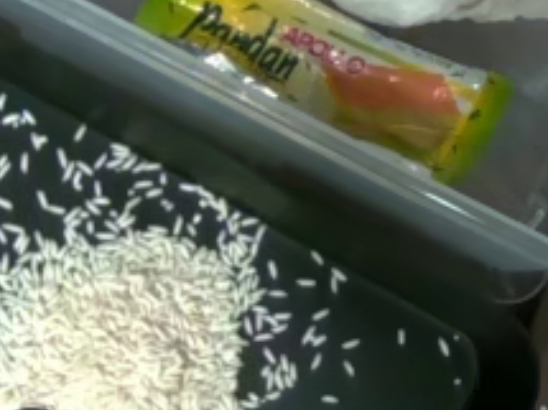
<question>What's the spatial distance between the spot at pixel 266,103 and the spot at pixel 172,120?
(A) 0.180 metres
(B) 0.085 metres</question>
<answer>(B)</answer>
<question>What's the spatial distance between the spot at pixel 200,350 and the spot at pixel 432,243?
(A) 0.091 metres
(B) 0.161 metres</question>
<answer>(A)</answer>
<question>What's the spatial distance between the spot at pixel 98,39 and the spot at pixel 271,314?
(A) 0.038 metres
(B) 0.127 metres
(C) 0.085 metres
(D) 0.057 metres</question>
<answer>(B)</answer>
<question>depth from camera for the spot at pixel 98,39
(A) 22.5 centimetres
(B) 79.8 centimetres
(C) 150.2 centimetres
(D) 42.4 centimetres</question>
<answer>(A)</answer>
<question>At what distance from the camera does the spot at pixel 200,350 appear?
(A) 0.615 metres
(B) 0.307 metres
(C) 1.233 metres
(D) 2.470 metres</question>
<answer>(B)</answer>
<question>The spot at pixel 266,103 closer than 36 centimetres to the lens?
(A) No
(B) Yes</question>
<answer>(B)</answer>
